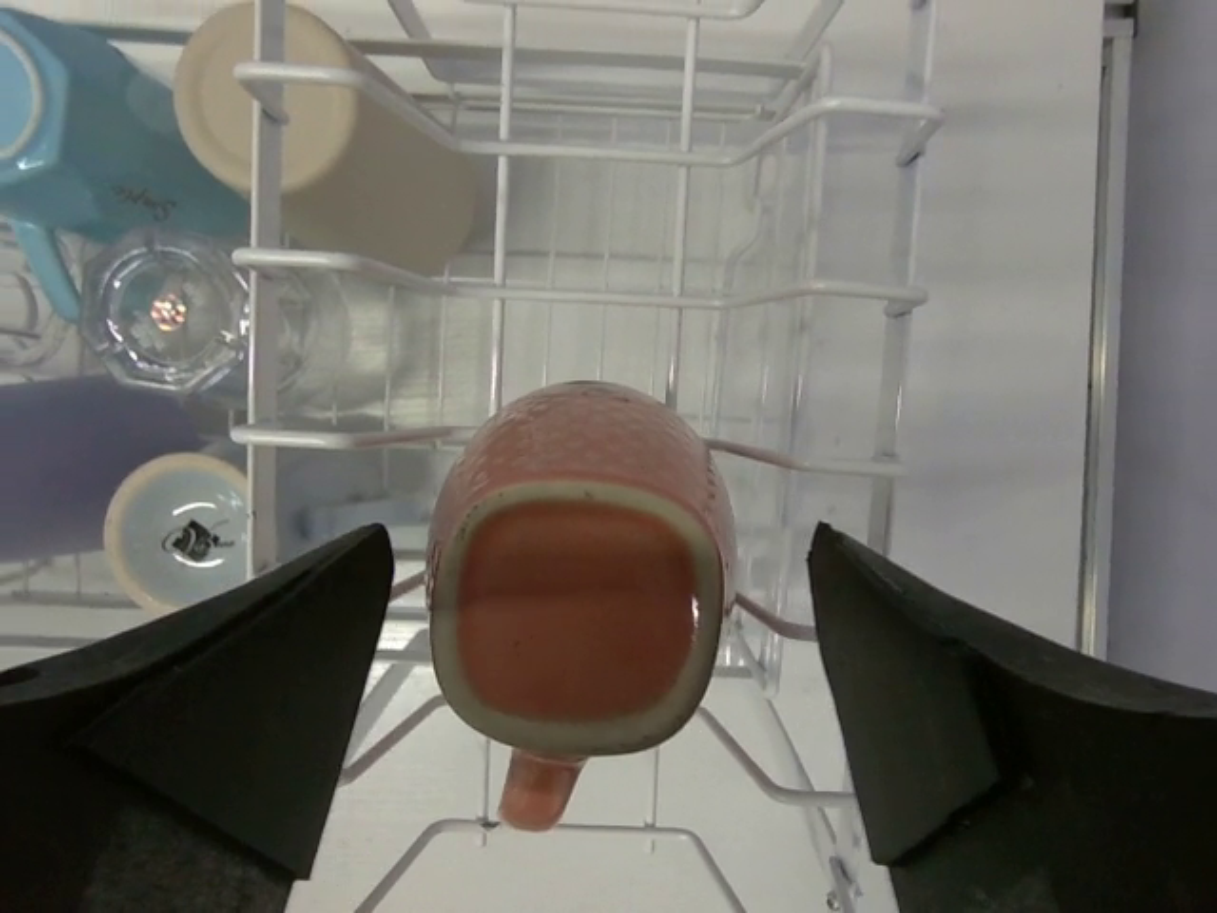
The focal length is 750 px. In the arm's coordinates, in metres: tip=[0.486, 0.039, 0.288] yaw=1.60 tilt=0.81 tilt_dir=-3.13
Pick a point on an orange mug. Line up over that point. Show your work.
Orange mug: pixel (580, 581)
Spot straight below the gripper: (597, 545)
Error right in the image ≈ -0.001 m
Error up in the image ≈ 0.001 m
Image right, in the arm's axes = (cos(yaw), sin(yaw)) = (cos(1.60), sin(1.60)) = (-0.029, 1.000)
Image up, in the arm's axes = (-sin(yaw), cos(yaw)) = (-1.000, -0.029)
Move = error right · image right + error up · image up = -0.001 · (-0.029, 1.000) + 0.001 · (-1.000, -0.029) = (-0.001, -0.001) m
Goal = tip + move = (0.486, 0.039) + (-0.001, -0.001) = (0.485, 0.038) m
Distance to move = √((-0.001)² + (-0.001)²) = 0.001 m
Lined up before the move (within 0.02 m)? 0.001 < 0.02, so yes
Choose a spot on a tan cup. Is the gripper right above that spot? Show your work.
Tan cup: pixel (333, 143)
Spot straight below the gripper: (597, 545)
Error right in the image ≈ -0.087 m
Error up in the image ≈ 0.111 m
Image right, in the arm's axes = (cos(yaw), sin(yaw)) = (cos(1.60), sin(1.60)) = (-0.029, 1.000)
Image up, in the arm's axes = (-sin(yaw), cos(yaw)) = (-1.000, -0.029)
Move = error right · image right + error up · image up = -0.087 · (-0.029, 1.000) + 0.111 · (-1.000, -0.029) = (-0.108, -0.090) m
Goal = tip + move = (0.486, 0.039) + (-0.108, -0.090) = (0.378, -0.051) m
Distance to move = √((-0.108)² + (-0.090)²) = 0.141 m
Lined up (within 0.02 m)? 0.141 ≥ 0.02, so no
